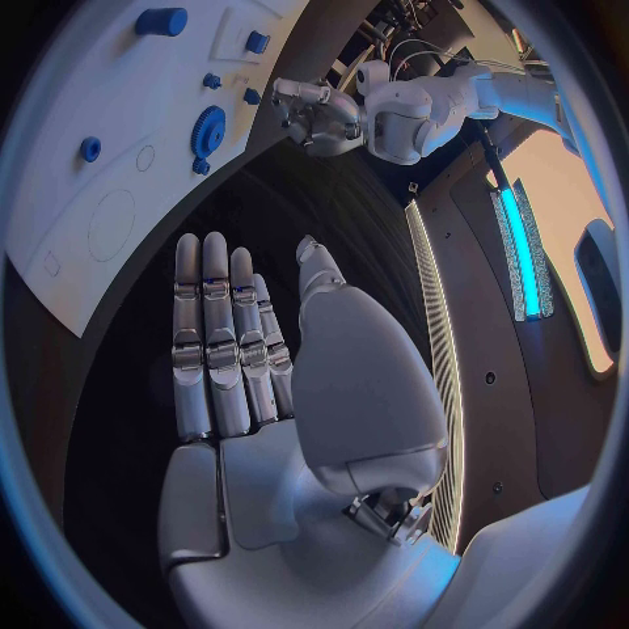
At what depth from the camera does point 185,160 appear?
0.171 m

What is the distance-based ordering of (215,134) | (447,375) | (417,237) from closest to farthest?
(215,134) → (447,375) → (417,237)

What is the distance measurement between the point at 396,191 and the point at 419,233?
0.826 metres

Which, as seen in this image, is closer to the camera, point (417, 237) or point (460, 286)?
point (460, 286)

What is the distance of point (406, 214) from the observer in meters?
2.575

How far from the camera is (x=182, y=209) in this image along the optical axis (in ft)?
0.823

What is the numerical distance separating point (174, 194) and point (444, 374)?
1.724 meters

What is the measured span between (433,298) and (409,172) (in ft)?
5.886

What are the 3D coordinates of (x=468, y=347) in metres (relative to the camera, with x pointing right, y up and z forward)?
(1.358, -0.227, 1.144)

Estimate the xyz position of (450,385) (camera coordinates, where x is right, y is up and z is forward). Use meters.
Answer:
(1.123, -0.455, 1.110)

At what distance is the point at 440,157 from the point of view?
1826 millimetres

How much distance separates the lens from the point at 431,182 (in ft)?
7.029

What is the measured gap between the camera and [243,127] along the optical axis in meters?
0.253

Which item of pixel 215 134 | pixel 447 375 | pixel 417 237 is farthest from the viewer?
pixel 417 237

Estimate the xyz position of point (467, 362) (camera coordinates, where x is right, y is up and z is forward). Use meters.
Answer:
(1.320, -0.319, 1.116)

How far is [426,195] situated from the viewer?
219.9cm

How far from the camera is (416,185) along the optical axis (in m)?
2.307

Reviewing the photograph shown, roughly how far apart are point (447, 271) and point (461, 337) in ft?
2.137

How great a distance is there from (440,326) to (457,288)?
37.6cm

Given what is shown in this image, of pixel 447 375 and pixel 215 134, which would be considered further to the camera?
pixel 447 375

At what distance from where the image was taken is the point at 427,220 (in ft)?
6.769

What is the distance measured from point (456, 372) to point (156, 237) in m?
1.799
